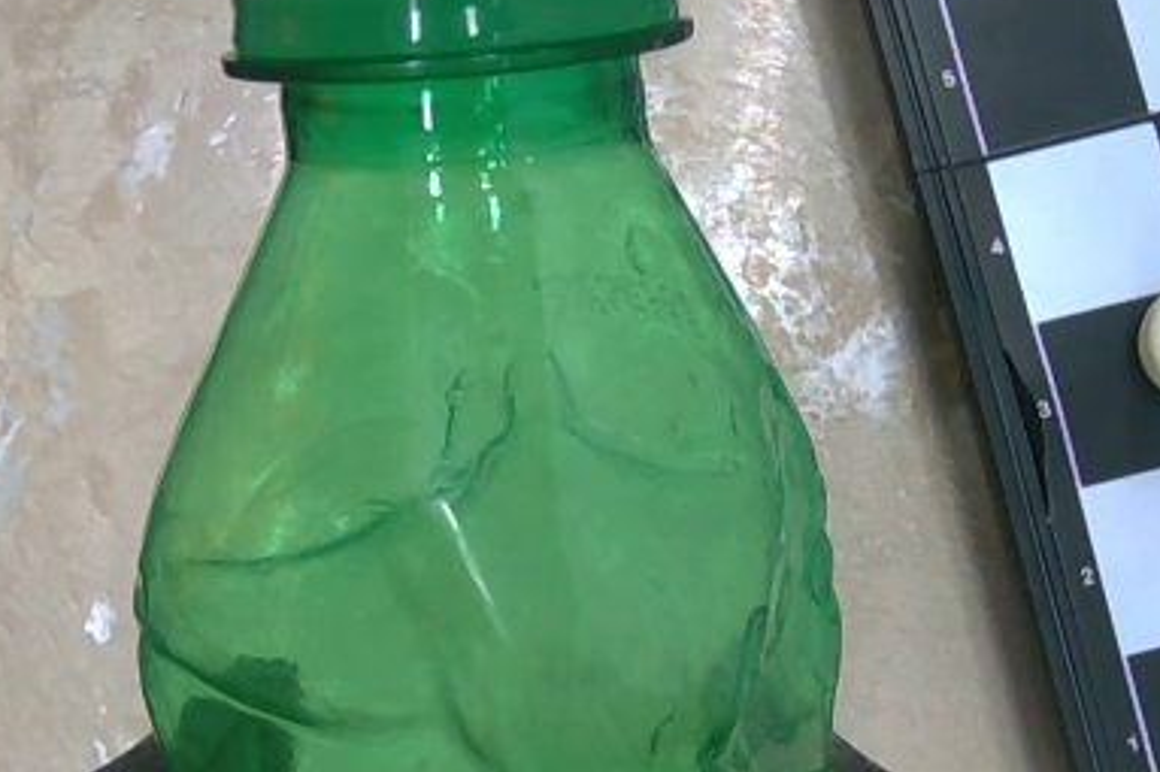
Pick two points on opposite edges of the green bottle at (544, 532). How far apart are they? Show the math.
Physical size ≈ 5.2 cm
Edges: (149, 532), (825, 532)
Size in pixels = 825 − 149 = 676 px
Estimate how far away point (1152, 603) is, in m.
0.242
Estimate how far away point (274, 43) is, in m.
0.075
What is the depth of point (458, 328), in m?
0.078
